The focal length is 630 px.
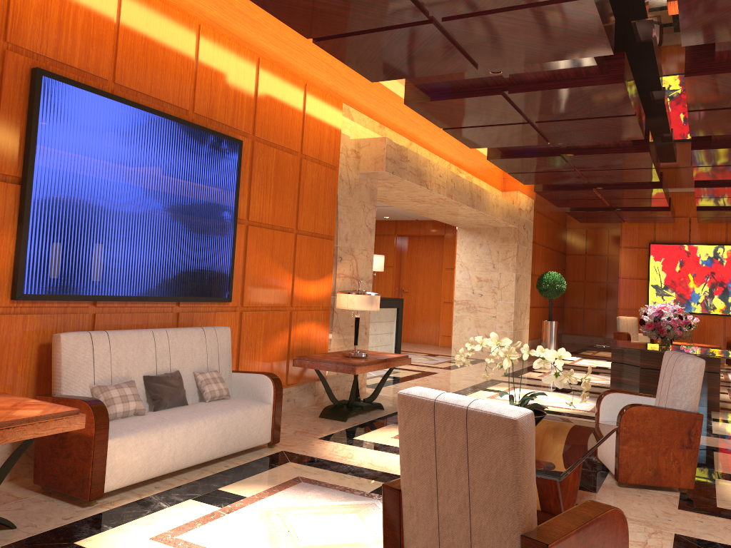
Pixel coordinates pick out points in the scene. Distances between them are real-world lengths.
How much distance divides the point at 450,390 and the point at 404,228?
24.7 ft

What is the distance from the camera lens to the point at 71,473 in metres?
3.63

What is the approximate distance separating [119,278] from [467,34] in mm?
3140

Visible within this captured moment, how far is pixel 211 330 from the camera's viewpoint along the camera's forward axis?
5.10 meters

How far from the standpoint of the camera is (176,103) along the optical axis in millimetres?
5049

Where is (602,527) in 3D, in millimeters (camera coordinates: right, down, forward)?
(816, 963, 2182)

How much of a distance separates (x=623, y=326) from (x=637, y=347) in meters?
7.80

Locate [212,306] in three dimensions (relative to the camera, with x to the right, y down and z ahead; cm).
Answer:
(-132, 50, 547)

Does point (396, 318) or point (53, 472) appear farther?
point (396, 318)

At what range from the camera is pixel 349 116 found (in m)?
7.56

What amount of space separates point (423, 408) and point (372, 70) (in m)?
4.05

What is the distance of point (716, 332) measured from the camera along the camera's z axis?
1530 cm

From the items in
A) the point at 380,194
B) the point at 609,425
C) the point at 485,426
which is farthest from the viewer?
the point at 380,194

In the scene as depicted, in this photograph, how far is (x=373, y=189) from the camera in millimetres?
8159

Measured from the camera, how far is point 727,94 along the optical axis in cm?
580

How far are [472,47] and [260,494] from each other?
3.64 m

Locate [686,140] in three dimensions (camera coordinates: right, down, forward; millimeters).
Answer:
(5513, -1865, 10868)

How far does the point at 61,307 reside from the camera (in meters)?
4.21

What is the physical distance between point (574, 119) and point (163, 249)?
458 centimetres

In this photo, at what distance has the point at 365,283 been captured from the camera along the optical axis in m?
8.00

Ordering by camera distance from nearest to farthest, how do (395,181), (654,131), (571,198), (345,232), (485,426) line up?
1. (485,426)
2. (345,232)
3. (395,181)
4. (654,131)
5. (571,198)

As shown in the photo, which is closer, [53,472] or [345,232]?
[53,472]

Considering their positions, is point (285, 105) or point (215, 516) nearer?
point (215, 516)
